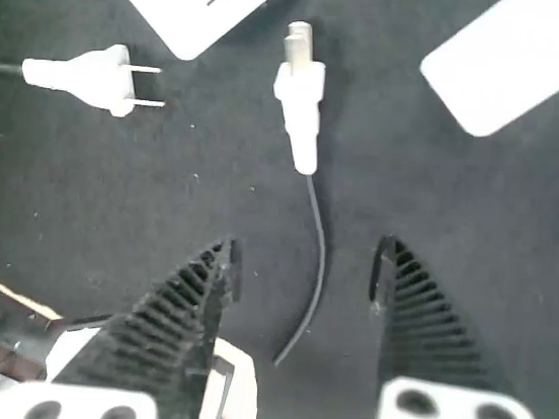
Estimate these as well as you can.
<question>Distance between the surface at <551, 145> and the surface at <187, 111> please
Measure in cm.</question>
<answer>My estimate is 13.6 cm.</answer>
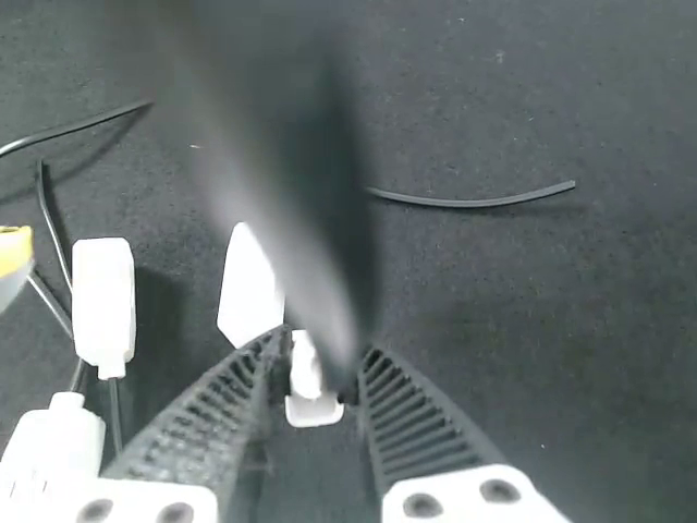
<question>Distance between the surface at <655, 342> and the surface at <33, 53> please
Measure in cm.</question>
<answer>My estimate is 33.7 cm.</answer>
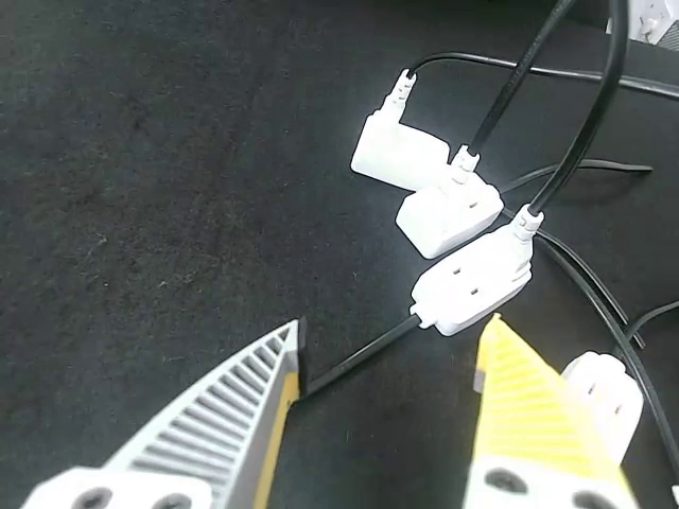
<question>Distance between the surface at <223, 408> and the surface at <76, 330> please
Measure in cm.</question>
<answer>My estimate is 13.1 cm.</answer>
